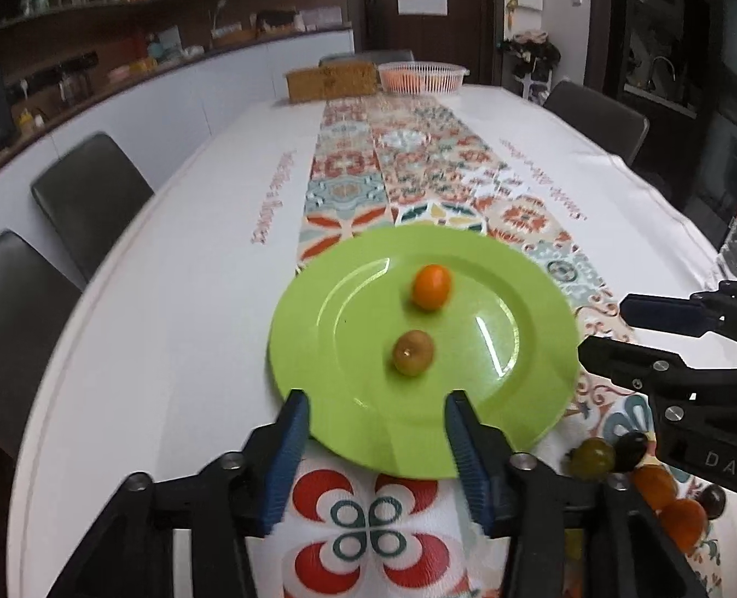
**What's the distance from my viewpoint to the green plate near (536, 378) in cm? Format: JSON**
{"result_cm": 18.9}

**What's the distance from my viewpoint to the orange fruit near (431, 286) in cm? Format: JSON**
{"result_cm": 23.7}

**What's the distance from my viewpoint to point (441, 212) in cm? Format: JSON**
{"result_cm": 35.1}

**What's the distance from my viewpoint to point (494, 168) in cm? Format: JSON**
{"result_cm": 43.3}

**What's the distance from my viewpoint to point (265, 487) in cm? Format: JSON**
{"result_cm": 7.2}

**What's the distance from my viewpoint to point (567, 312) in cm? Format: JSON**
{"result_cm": 21.6}

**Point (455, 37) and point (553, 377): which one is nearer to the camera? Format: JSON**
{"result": "point (553, 377)"}

